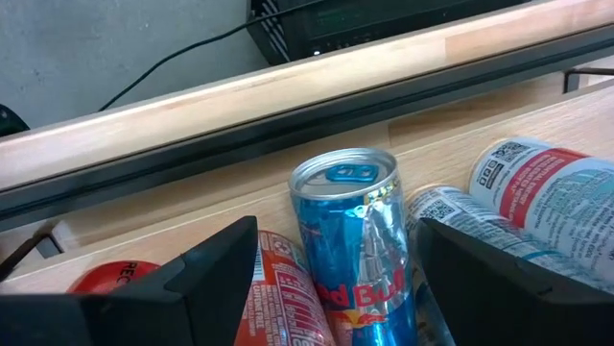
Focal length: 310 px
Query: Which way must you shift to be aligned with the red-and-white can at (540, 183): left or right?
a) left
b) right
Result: b
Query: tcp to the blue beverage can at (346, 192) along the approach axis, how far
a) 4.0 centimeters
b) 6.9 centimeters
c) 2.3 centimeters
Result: c
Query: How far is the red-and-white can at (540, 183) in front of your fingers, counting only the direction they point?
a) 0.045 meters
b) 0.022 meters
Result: a
